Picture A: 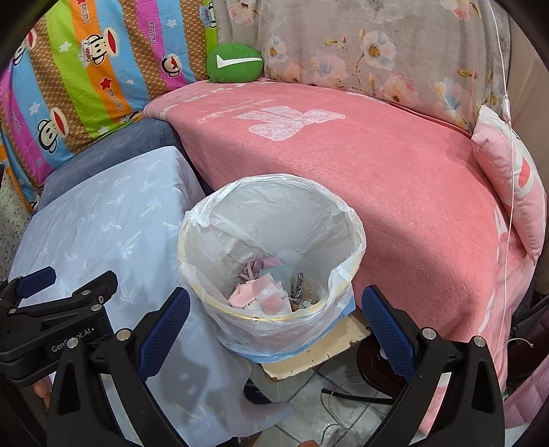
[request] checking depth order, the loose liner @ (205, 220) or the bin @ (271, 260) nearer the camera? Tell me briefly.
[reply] The loose liner, I think.
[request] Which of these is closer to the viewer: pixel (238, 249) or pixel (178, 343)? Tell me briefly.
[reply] Pixel (178, 343) is nearer the lens.
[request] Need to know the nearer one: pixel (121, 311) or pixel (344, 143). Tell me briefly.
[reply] That would be pixel (121, 311).
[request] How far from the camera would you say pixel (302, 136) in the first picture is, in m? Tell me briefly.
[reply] It's 0.416 metres away.
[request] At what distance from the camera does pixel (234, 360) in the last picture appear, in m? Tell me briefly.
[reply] It's 0.232 metres away.
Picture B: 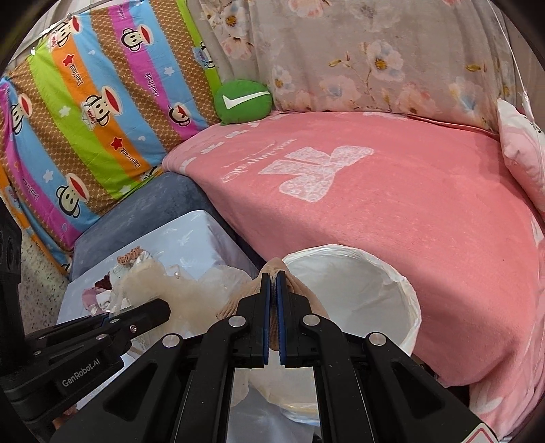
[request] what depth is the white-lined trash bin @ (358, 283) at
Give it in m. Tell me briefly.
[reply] About 0.338 metres from the camera.
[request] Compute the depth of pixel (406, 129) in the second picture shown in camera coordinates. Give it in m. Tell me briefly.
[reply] Around 0.534 metres.
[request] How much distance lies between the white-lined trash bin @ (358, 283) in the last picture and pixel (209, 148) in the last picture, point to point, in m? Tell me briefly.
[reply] Approximately 0.821 metres.
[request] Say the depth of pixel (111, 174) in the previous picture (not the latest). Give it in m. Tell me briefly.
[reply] 0.446 metres, roughly.
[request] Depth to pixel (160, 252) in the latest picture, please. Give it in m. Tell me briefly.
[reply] Around 0.469 metres.
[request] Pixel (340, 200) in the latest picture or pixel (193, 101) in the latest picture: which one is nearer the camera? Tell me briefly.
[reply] Pixel (340, 200) in the latest picture, by the look of it.
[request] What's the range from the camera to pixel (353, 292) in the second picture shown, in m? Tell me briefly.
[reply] It's roughly 0.360 metres from the lens.
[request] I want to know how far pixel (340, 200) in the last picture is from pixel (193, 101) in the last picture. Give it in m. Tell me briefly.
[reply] My estimate is 1.098 metres.
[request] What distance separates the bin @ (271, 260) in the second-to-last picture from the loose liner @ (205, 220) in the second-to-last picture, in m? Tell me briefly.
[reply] The distance is about 0.187 metres.
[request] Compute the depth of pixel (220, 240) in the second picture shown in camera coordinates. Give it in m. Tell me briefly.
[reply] 0.508 metres, roughly.
